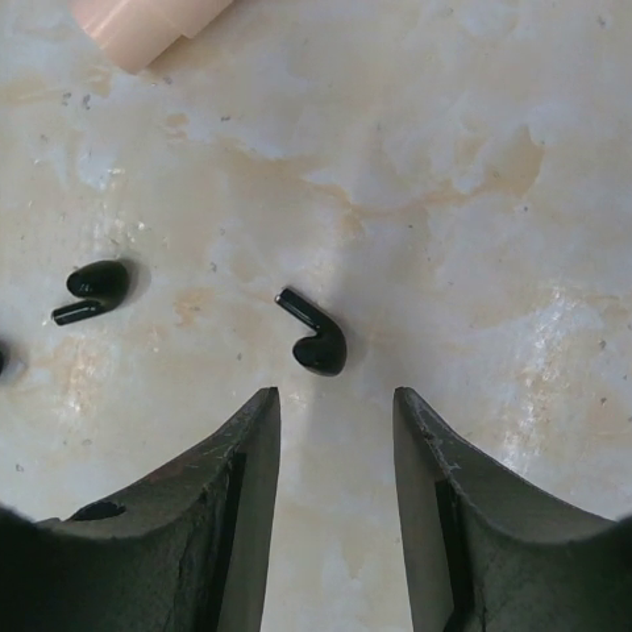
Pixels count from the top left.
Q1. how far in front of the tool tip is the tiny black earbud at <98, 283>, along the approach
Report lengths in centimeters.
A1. Still 4.4 cm.

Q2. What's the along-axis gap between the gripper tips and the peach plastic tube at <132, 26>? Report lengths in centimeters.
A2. Around 8.1 cm to go.

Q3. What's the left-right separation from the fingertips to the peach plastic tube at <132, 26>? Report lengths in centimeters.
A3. 5.6 cm left.

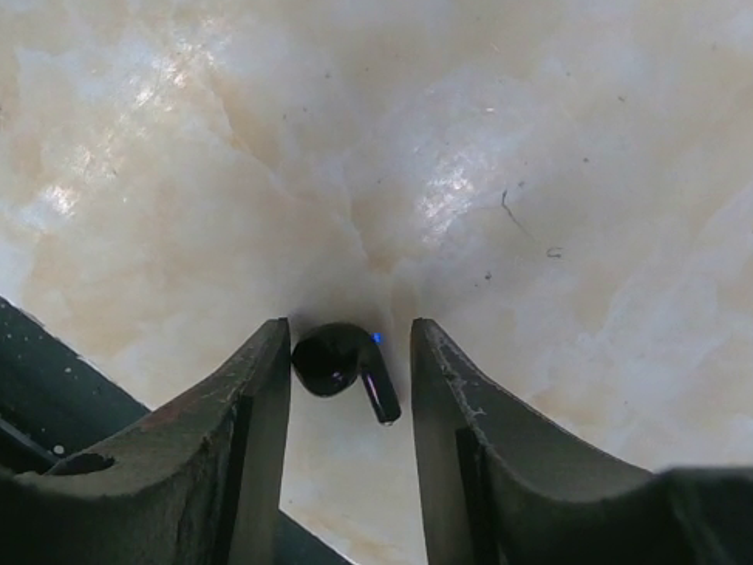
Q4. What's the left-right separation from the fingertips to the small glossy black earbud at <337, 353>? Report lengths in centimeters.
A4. 0.3 cm left.

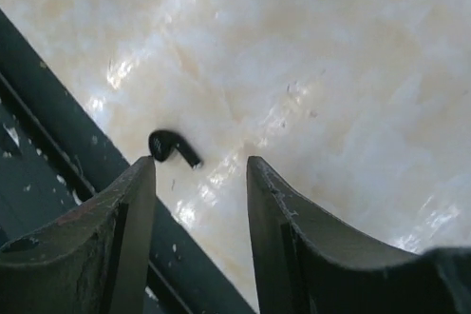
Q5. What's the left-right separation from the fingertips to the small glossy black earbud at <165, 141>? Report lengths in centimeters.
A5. 2.1 cm left.

